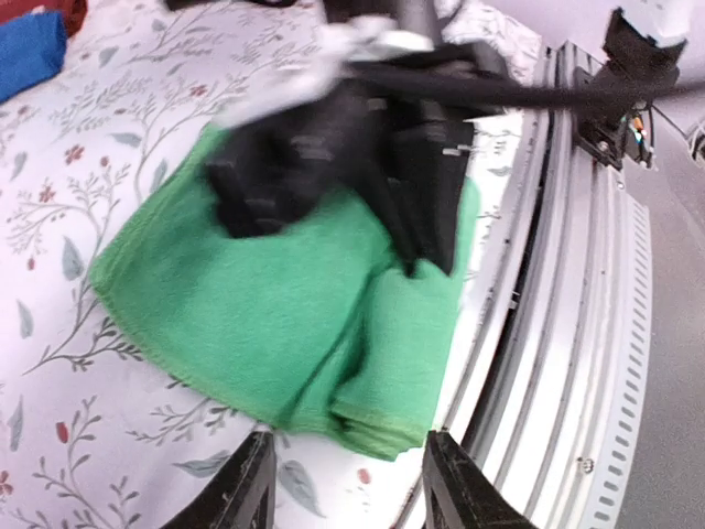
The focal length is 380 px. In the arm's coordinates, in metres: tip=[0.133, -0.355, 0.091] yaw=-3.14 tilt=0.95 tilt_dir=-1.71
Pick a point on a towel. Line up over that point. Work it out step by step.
Towel: at (302, 327)
Where the gripper would land: (316, 446)
Offset right in the image ≈ -0.010 m
Offset up in the image ≈ 0.056 m
Image right, in the arm's axes = (cos(yaw), sin(yaw)) = (cos(-3.14), sin(-3.14)) = (-1.000, -0.002)
Image up, in the arm's axes = (-sin(yaw), cos(yaw)) = (0.002, -1.000)
Move = offset right × image right + offset up × image up = -0.010 × (-1.000, -0.002) + 0.056 × (0.002, -1.000) = (0.010, -0.056) m
Target = tip + move = (0.133, -0.355) + (0.010, -0.056) = (0.143, -0.411) m
Length of the move = √(0.010² + (-0.056)²) = 0.057 m
Lined up already (within 0.02 m)? 0.057 ≥ 0.02, so no
